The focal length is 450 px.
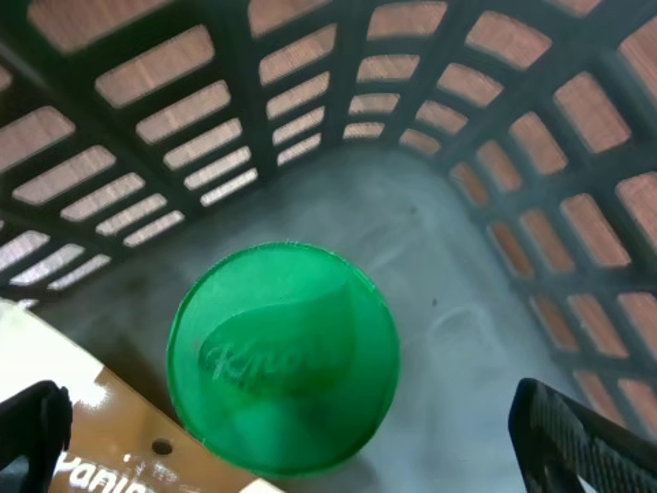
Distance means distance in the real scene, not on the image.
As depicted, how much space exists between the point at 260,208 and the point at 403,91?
8.4 cm

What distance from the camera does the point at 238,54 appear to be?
0.350ft

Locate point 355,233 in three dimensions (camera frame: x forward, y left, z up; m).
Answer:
(0.212, -0.012, 0.006)

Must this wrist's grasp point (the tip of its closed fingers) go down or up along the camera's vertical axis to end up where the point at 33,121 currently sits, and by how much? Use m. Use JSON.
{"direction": "up", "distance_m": 0.060}

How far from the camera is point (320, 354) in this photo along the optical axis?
0.124 meters

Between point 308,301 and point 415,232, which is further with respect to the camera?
point 415,232

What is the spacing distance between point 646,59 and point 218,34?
9.6 cm

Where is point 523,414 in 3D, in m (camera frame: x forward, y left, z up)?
(0.094, -0.039, -0.034)

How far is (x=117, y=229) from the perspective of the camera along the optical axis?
0.523ft

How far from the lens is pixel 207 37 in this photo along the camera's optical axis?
0.313 feet

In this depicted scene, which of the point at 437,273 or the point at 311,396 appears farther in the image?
the point at 437,273

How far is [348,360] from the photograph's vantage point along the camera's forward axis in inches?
4.90

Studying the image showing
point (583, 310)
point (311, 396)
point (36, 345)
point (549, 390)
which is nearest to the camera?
point (549, 390)

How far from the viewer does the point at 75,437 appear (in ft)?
0.498

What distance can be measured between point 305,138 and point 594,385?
0.153 meters

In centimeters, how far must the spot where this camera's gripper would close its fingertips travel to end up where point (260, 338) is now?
3.1

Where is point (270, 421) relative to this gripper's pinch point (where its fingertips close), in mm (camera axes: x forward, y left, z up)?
(27, 7, -14)

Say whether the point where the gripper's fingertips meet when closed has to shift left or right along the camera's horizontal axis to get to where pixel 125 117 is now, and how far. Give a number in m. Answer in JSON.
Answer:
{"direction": "left", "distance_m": 0.040}

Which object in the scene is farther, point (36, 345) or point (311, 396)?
point (36, 345)

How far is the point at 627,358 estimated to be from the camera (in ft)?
0.538

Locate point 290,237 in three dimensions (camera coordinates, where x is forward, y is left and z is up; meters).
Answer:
(0.209, 0.018, 0.004)

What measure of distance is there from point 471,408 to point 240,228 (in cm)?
13.7

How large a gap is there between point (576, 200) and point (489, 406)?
11.1cm

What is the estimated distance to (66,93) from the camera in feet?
0.282

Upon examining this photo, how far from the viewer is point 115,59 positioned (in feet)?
0.279

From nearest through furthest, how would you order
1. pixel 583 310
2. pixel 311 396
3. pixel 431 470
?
pixel 311 396, pixel 583 310, pixel 431 470

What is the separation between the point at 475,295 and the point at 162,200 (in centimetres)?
14.6
